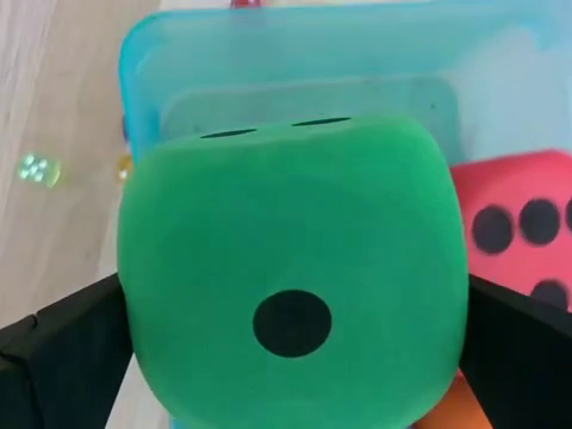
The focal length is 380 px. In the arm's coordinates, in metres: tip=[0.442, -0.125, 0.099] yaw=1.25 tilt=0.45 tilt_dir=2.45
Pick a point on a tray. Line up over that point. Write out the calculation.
Tray: at (344, 60)
Going straight down, the gripper lands at: (287, 280)
Offset right in the image ≈ 0.057 m
Offset up in the image ≈ 0.111 m
Image right, in the arm's axes = (cos(yaw), sin(yaw)) = (cos(1.25), sin(1.25)) = (0.315, 0.949)
Image up, in the arm's axes = (-sin(yaw), cos(yaw)) = (-0.949, 0.315)
Move = offset right × image right + offset up × image up = 0.057 × (0.315, 0.949) + 0.111 × (-0.949, 0.315) = (-0.087, 0.089) m
Goal = tip + move = (0.442, -0.125) + (-0.087, 0.089) = (0.355, -0.036) m
Distance to move = √((-0.087)² + 0.089²) = 0.124 m
Already lined up (within 0.02 m)? 0.124 ≥ 0.02, so no
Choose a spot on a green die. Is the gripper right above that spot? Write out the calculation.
Green die: at (291, 249)
Going straight down, the gripper lands at: (287, 280)
Offset right in the image ≈ -0.008 m
Offset up in the image ≈ 0.010 m
Image right, in the arm's axes = (cos(yaw), sin(yaw)) = (cos(1.25), sin(1.25)) = (0.315, 0.949)
Image up, in the arm's axes = (-sin(yaw), cos(yaw)) = (-0.949, 0.315)
Move = offset right × image right + offset up × image up = -0.008 × (0.315, 0.949) + 0.010 × (-0.949, 0.315) = (-0.012, -0.004) m
Goal = tip + move = (0.442, -0.125) + (-0.012, -0.004) = (0.430, -0.129) m
Distance to move = √((-0.012)² + (-0.004)²) = 0.013 m
Lined up (within 0.02 m)? 0.013 < 0.02, so yes
